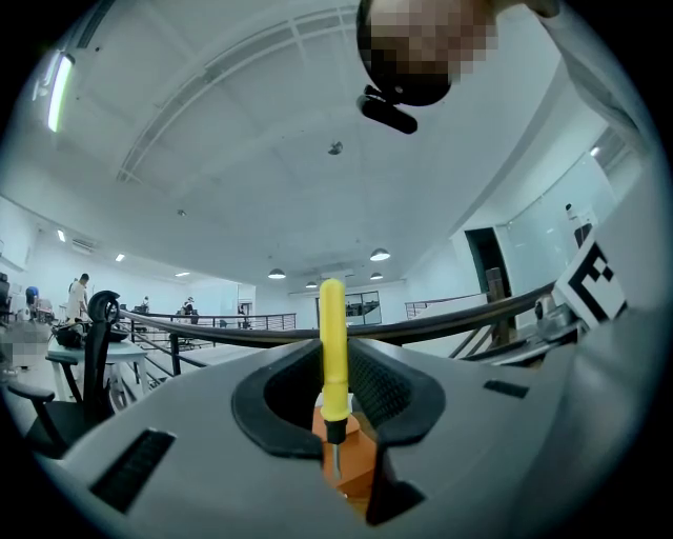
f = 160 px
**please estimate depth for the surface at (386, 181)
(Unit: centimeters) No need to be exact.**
277cm

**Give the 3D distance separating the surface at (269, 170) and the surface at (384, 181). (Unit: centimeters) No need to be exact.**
210cm

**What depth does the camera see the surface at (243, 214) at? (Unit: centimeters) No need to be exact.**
322cm

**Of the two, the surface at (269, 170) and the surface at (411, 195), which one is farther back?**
the surface at (411, 195)

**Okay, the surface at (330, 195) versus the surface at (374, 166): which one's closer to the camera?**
the surface at (374, 166)

